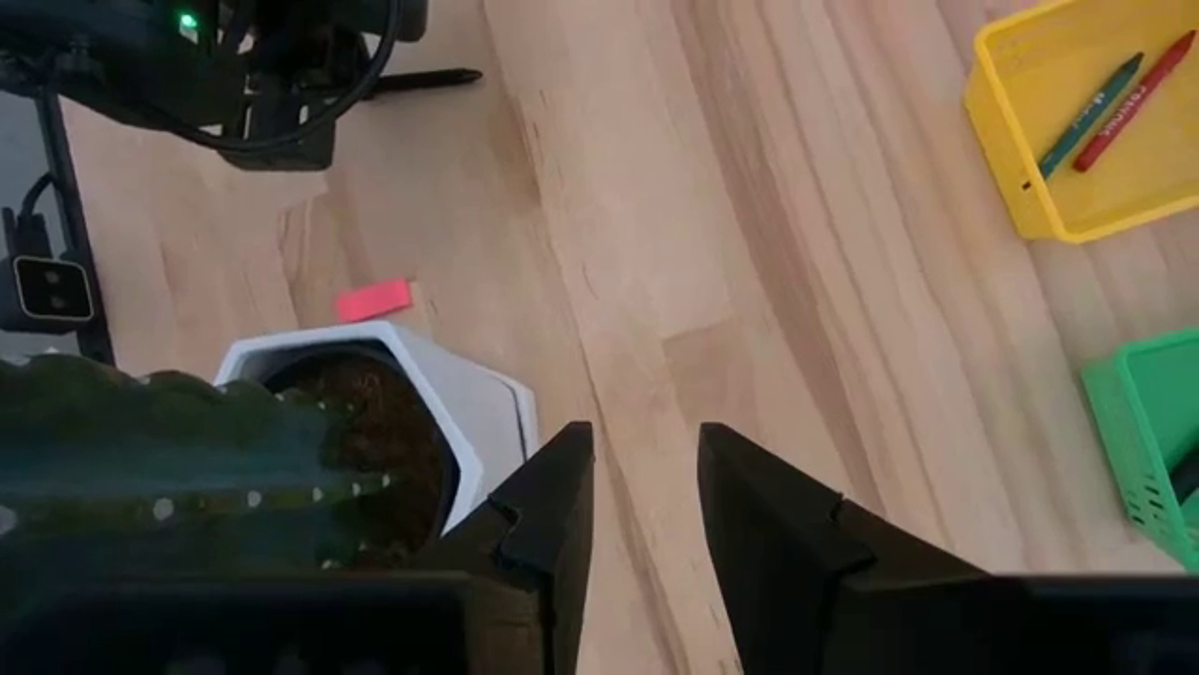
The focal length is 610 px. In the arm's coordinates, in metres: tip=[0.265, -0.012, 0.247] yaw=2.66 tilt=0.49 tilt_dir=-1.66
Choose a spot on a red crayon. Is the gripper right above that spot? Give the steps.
Red crayon: pixel (1181, 47)
Spot straight below the gripper: (700, 413)
Offset right in the picture ≈ 0.254 m
Offset up in the picture ≈ 0.192 m
Picture right, in the arm's axes = (cos(yaw), sin(yaw)) = (cos(2.66), sin(2.66)) = (-0.886, 0.463)
Picture up, in the arm's axes = (-sin(yaw), cos(yaw)) = (-0.463, -0.886)
Move = offset right · picture right + offset up · picture up = 0.254 · (-0.886, 0.463) + 0.192 · (-0.463, -0.886) = (-0.314, -0.053) m
Goal = tip + move = (0.265, -0.012) + (-0.314, -0.053) = (-0.049, -0.065) m
Distance to move = √((-0.314)² + (-0.053)²) = 0.318 m
Lined up (within 0.02 m)? 0.318 ≥ 0.02, so no
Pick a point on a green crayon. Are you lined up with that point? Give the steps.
Green crayon: pixel (1126, 72)
Spot straight below the gripper: (700, 413)
Offset right in the picture ≈ 0.229 m
Offset up in the picture ≈ 0.182 m
Picture right, in the arm's axes = (cos(yaw), sin(yaw)) = (cos(2.66), sin(2.66)) = (-0.886, 0.463)
Picture up, in the arm's axes = (-sin(yaw), cos(yaw)) = (-0.463, -0.886)
Move = offset right · picture right + offset up · picture up = 0.229 · (-0.886, 0.463) + 0.182 · (-0.463, -0.886) = (-0.287, -0.055) m
Goal = tip + move = (0.265, -0.012) + (-0.287, -0.055) = (-0.022, -0.067) m
Distance to move = √((-0.287)² + (-0.055)²) = 0.292 m
Lined up (within 0.02 m)? 0.292 ≥ 0.02, so no
